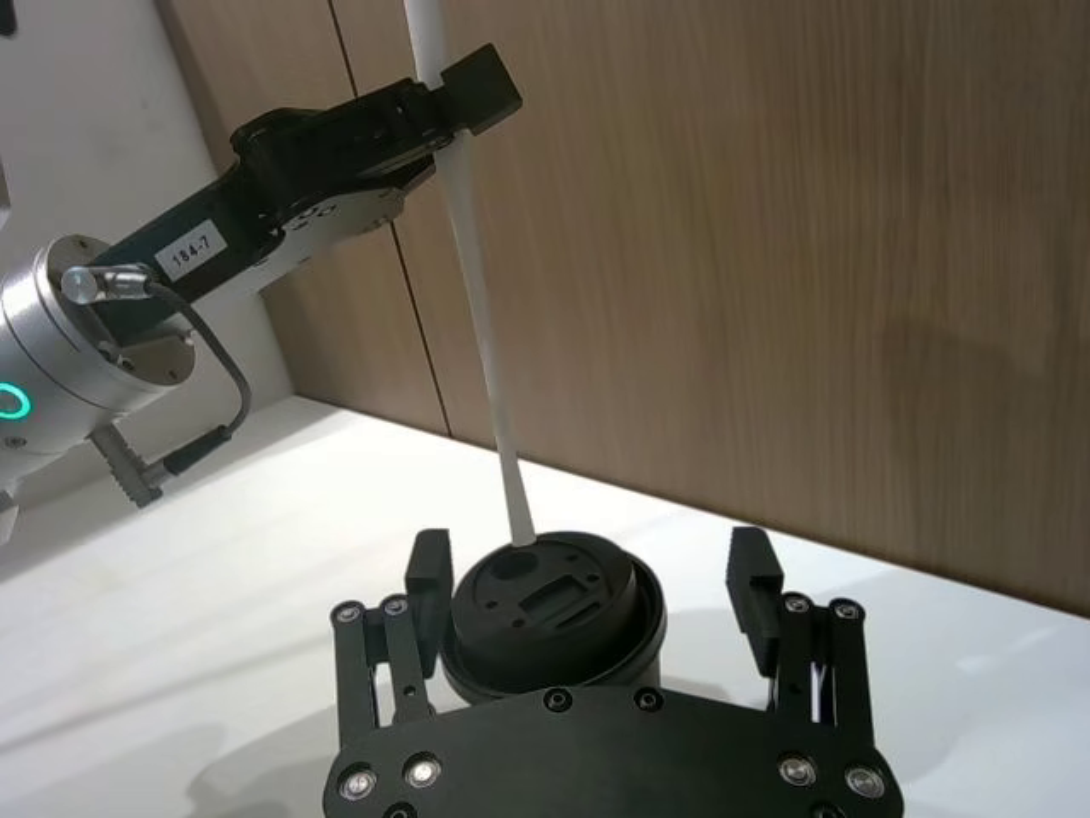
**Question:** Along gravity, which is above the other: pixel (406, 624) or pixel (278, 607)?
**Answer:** pixel (406, 624)

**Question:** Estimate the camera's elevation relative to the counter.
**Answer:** 27.5 cm

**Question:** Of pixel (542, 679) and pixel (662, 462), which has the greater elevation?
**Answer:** pixel (542, 679)

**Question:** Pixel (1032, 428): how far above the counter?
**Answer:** 9.7 cm

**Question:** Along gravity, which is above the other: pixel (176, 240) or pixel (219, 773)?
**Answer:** pixel (176, 240)

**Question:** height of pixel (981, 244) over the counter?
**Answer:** 18.1 cm

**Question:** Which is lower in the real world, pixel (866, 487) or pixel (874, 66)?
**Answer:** pixel (866, 487)

